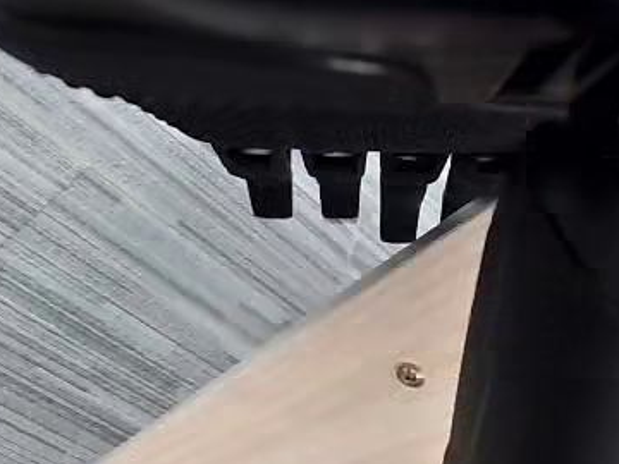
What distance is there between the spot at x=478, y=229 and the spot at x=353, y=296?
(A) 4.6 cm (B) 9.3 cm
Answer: (A)
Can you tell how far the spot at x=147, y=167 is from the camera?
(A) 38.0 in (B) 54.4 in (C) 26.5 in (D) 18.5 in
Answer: (A)
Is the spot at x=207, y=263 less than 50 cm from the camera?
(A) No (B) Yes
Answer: (A)
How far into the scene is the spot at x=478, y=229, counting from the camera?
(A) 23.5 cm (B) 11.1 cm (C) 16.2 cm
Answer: (B)
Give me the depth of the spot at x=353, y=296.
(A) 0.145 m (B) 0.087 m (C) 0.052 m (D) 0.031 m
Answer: (A)
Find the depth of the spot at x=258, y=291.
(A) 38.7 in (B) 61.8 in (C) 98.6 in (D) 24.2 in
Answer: (A)
